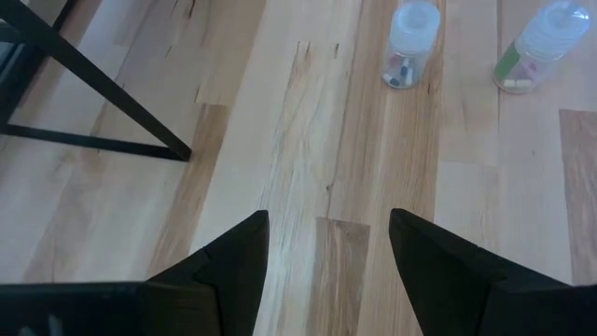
On the horizontal axis of the image, the gripper is positioned relative to the white cap @ <417, 19> on the left.
Which way the bottle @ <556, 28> moves to reach the white cap @ <417, 19>, left or right in the image: left.
